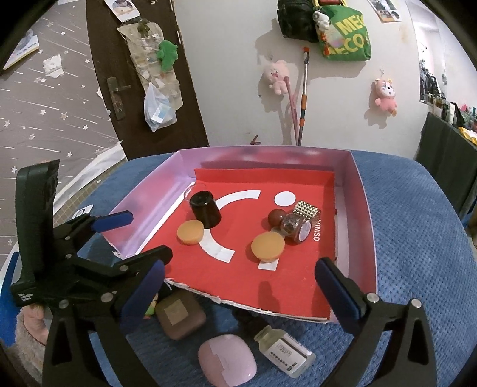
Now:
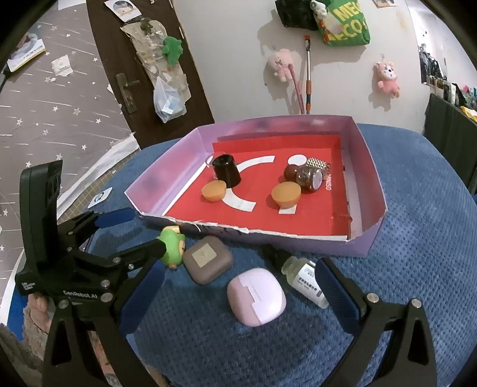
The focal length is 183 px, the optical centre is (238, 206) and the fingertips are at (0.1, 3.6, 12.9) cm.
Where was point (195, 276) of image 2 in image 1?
[167, 332]
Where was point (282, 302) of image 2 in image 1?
[251, 372]
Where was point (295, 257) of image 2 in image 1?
[271, 326]
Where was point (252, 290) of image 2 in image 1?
[222, 359]
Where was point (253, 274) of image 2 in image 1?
[225, 343]
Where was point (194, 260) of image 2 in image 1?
[166, 316]
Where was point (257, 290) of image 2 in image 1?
[227, 360]
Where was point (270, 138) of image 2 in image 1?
[257, 169]
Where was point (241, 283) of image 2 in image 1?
[211, 350]
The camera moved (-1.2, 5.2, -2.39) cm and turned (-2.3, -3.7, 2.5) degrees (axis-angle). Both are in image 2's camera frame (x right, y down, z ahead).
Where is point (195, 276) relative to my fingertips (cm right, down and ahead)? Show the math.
Same point in image 1: (167, 332)
Lens distortion: too large to triangulate
Depth by eye ≈ 17.3 cm
Right of the camera ≈ -4.4 cm
Down from the camera ≈ 7.1 cm
Offset = (right, down, depth) − fingertips = (-4.4, 7.1, 17.3) − (0.1, 3.6, 12.9) = (-4.5, 3.5, 4.4) cm
Between the fingers? no
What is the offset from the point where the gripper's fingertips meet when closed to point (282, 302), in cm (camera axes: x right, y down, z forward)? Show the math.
Same point in image 1: (251, 372)
Lens distortion: too large to triangulate
Depth by eye ≈ 13.1 cm
Right of the camera ≈ 3.5 cm
Down from the camera ≈ 7.8 cm
Offset = (right, down, depth) − fingertips = (3.5, 7.8, 13.1) − (0.1, 3.6, 12.9) = (3.4, 4.2, 0.2) cm
Between the fingers? no
